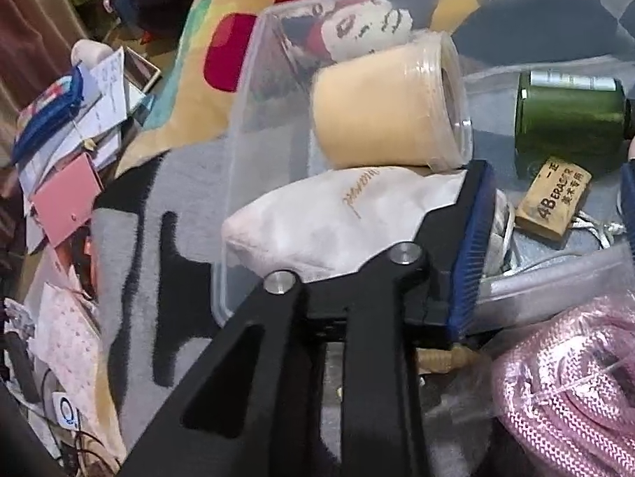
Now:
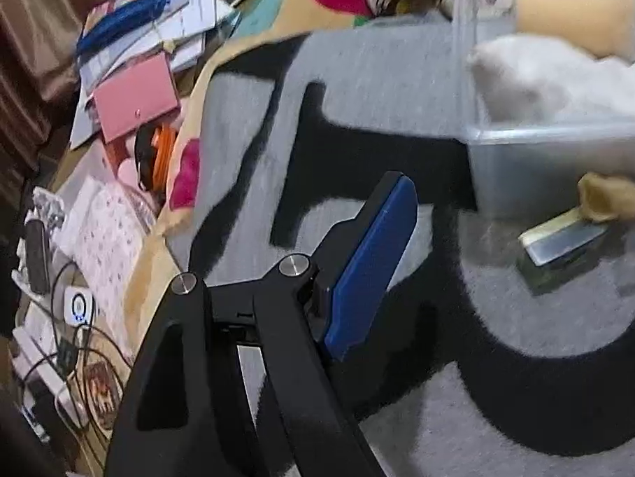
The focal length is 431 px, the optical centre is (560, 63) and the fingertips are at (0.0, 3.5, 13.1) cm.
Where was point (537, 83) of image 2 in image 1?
[291, 259]
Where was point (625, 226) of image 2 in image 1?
[449, 376]
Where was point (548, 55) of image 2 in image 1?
[307, 218]
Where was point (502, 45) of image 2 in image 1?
[254, 213]
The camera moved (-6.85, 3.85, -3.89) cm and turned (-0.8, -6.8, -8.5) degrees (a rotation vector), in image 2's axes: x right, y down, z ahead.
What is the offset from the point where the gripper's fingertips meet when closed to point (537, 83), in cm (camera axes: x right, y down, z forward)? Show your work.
Match in image 1: (291, 259)
Lens distortion: too large to triangulate
Depth by eye ≈ 15.1 cm
Right of the camera = (x − centre x) × depth / focal length = (537 − 560) × 15.1 / 431 = -0.8 cm
Down from the camera = (y − centre y) × depth / focal length = (83 − 63) × 15.1 / 431 = 0.7 cm
From the fingertips = (right, down, depth) − fingertips = (-0.8, 0.7, 15.1) − (0.0, 3.5, 13.1) = (-0.8, -2.8, 2.0) cm
Would the fingertips close on that exact spot? no
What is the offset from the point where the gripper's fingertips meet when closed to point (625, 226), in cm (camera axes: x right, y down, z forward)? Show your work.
Match in image 1: (449, 376)
Lens distortion: too large to triangulate
Depth by eye ≈ 16.7 cm
Right of the camera ≈ 2.7 cm
Down from the camera ≈ 6.7 cm
From the fingertips = (right, down, depth) − fingertips = (2.7, 6.7, 16.7) − (0.0, 3.5, 13.1) = (2.7, 3.2, 3.6) cm
Would the fingertips close on that exact spot? no
